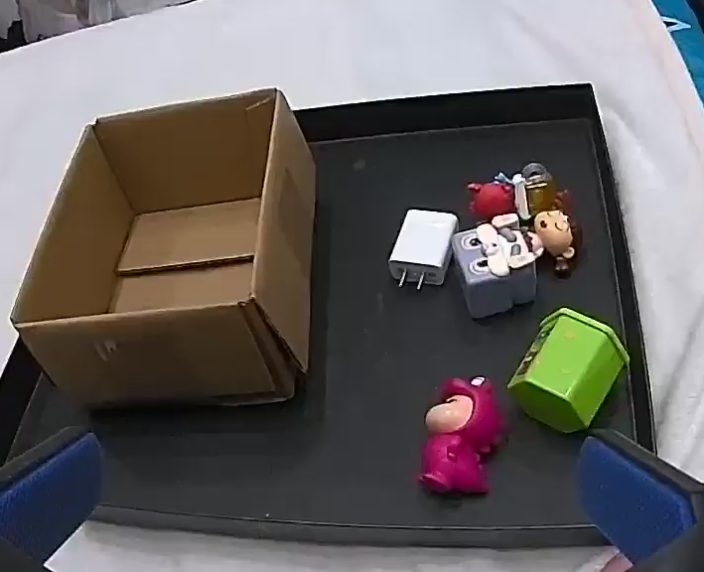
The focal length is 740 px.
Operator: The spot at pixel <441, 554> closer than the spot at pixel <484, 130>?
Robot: Yes.
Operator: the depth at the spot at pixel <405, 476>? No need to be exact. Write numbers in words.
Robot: Forty centimetres.
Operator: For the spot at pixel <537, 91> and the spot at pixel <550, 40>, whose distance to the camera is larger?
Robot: The spot at pixel <550, 40>.
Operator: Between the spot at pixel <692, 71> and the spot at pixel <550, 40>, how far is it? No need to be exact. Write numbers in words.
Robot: Thirteen centimetres.
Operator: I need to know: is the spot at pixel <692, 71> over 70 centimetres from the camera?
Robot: No.
